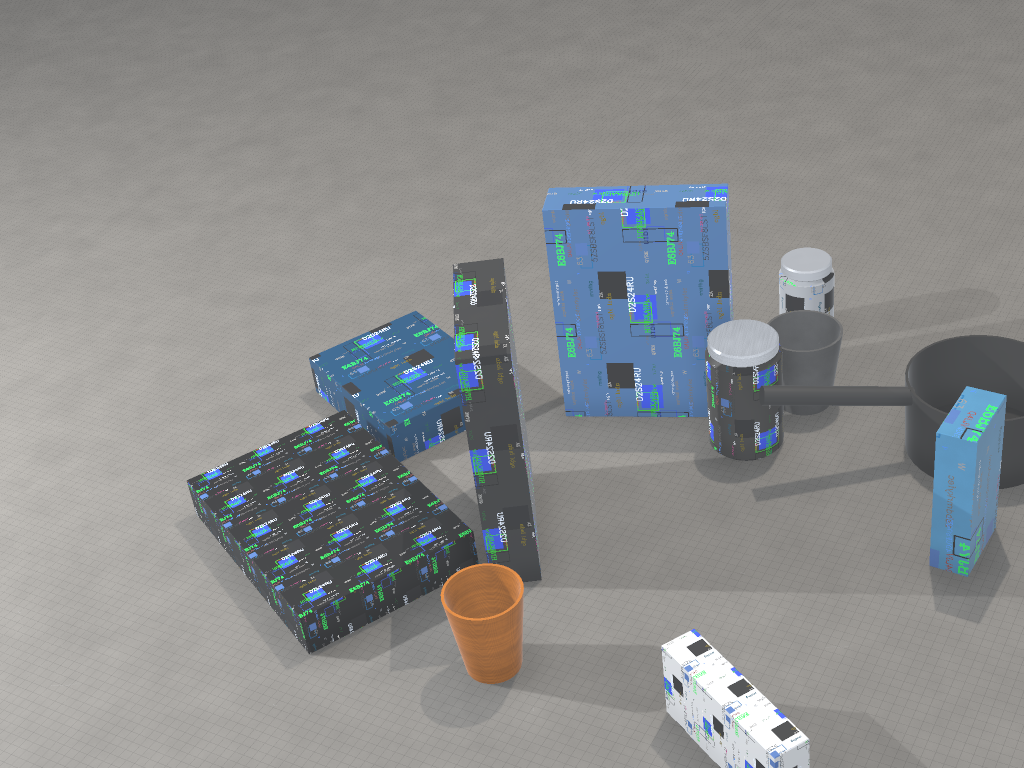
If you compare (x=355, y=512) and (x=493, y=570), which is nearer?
(x=493, y=570)

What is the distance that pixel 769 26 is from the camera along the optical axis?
111.67 inches

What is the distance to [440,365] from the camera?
6.290 feet

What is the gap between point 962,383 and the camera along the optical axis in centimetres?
180.1

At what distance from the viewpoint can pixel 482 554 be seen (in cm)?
169.3

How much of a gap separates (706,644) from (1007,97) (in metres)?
1.422

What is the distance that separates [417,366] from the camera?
6.303ft

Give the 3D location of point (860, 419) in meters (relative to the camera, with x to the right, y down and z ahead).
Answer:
(0.414, 0.042, 1.817)

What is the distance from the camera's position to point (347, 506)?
1.706m

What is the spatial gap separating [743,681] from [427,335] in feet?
2.497

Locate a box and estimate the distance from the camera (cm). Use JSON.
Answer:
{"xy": [331, 528], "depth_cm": 167.7}

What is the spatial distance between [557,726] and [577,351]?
51.6 centimetres

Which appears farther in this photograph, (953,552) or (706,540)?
(706,540)

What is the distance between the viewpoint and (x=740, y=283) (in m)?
2.101

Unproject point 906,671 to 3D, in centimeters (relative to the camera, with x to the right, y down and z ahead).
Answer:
(38.2, 27.8, 147.8)

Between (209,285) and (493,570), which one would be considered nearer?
(493,570)

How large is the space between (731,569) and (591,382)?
0.332 metres

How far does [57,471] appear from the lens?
191.8 cm
